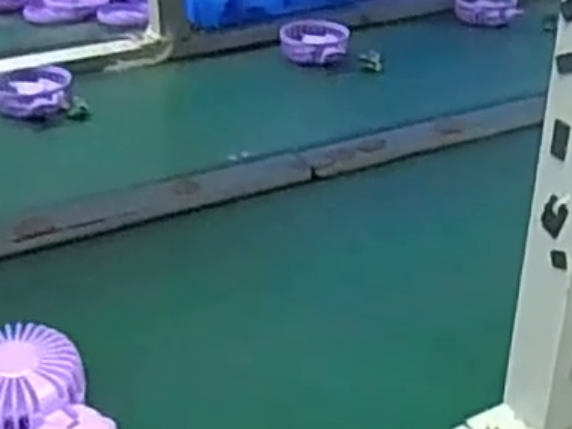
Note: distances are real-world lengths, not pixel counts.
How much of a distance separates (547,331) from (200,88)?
2.399 ft

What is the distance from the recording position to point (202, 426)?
0.73 meters

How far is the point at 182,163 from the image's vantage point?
1.10 m

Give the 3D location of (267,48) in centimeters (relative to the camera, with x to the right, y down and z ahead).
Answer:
(-2.7, -23.9, 136.9)

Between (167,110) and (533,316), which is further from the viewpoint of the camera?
(167,110)

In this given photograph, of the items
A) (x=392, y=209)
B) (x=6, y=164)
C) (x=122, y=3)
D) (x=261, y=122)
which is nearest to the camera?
(x=392, y=209)

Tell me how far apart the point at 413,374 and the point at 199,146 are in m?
0.45

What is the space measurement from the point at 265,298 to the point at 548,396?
0.836 feet

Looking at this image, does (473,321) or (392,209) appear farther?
(392,209)

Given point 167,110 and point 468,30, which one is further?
point 468,30

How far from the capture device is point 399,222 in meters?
0.88

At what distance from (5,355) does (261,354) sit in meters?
0.20

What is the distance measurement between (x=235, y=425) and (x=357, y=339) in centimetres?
12.1

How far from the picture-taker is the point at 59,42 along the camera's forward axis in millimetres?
1341

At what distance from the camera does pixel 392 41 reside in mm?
1351

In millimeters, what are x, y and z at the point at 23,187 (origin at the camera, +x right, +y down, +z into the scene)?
(-273, -29, 1006)

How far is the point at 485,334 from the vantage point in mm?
797

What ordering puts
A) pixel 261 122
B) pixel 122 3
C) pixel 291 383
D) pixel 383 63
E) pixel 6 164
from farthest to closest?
pixel 122 3 → pixel 383 63 → pixel 261 122 → pixel 6 164 → pixel 291 383

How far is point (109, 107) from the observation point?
1170 millimetres

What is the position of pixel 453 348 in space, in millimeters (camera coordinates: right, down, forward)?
(139, 110, 791)

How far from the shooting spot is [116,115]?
116.0cm

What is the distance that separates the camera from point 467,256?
0.84m

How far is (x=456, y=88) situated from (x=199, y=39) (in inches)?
14.62
